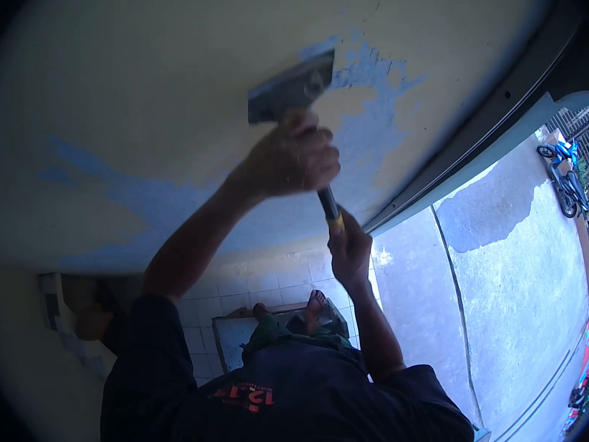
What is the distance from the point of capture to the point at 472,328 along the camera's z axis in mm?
2188

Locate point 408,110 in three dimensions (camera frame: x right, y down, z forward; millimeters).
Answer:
(177, -172, 291)

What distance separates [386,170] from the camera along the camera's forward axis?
0.522 metres

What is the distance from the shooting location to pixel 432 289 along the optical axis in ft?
7.071

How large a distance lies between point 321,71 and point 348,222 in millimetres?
209

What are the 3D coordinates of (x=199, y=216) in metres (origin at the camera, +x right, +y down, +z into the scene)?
(-0.125, -0.006, 0.278)

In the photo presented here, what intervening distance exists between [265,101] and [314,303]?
1317 mm

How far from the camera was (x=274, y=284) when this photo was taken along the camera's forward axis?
2.160m

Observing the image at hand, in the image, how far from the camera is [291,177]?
0.228m

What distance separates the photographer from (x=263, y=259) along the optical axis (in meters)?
2.106

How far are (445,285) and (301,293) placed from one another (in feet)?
5.708

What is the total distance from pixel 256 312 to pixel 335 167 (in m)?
1.362

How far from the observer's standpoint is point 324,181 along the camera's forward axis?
0.239 meters

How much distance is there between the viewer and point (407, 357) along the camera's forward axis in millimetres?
2073

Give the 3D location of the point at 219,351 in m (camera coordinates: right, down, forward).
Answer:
(-0.558, 0.967, 1.415)

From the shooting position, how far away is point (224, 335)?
1440mm

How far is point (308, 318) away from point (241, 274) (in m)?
1.105

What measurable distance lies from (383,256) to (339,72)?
2.284m
